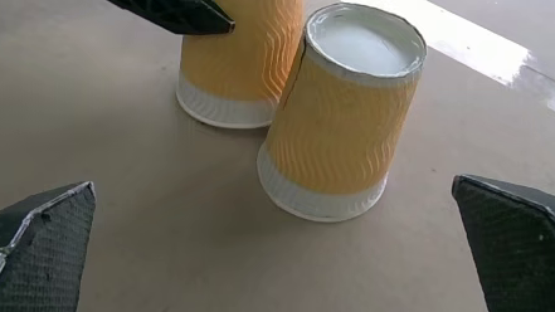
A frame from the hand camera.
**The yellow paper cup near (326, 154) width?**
55 millimeters

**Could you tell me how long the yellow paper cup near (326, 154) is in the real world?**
103 millimeters

